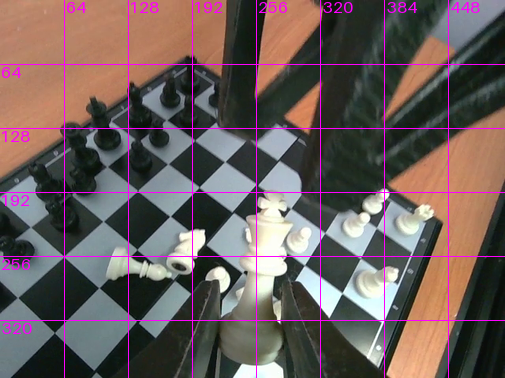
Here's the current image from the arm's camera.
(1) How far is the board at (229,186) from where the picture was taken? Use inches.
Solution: 9 inches
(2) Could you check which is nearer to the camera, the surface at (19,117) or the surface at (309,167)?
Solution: the surface at (309,167)
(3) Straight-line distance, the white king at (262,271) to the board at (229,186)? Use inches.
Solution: 6 inches
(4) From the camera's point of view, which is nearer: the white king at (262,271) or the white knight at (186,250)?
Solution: the white king
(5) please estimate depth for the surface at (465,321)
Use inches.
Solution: 9 inches
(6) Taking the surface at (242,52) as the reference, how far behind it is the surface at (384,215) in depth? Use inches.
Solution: 6 inches
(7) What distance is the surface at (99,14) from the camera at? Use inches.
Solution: 13 inches
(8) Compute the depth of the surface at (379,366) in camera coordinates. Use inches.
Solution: 8 inches
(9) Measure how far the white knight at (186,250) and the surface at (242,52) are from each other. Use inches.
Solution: 5 inches
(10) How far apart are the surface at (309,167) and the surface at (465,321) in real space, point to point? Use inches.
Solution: 10 inches
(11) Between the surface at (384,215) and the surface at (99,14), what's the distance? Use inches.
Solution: 14 inches
